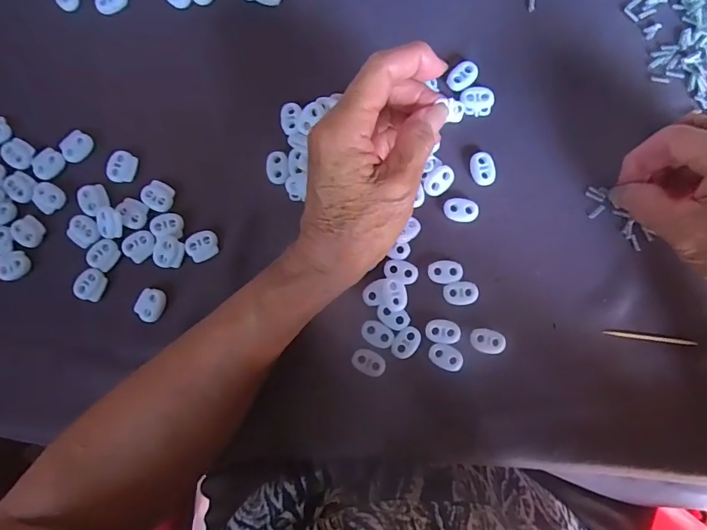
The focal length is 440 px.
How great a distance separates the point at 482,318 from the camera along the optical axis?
11.74 inches

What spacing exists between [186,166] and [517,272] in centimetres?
24.1

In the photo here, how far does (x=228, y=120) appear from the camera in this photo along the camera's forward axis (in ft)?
1.024

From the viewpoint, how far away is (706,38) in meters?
0.305

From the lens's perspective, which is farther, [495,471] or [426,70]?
[495,471]

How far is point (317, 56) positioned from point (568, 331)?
0.255 metres

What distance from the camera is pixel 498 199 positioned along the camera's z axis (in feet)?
0.989

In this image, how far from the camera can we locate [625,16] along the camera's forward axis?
312 mm

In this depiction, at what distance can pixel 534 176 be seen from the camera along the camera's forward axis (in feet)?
0.993

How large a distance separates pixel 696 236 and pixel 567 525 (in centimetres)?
22.5

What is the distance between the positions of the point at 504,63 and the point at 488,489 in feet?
0.979

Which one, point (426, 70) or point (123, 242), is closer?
point (426, 70)

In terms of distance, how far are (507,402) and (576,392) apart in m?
0.045

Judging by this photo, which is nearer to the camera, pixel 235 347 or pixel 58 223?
pixel 235 347

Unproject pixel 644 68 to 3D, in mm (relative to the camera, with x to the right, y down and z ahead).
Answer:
(201, -136, 308)

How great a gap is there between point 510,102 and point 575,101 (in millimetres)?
46

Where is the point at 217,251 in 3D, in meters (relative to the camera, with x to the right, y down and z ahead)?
(-0.094, -0.009, 0.306)

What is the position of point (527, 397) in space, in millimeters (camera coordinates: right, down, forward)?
(114, 87, 290)

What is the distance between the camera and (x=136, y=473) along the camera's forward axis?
0.784 ft

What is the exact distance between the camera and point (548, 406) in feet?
0.949

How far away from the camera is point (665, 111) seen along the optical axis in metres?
0.305
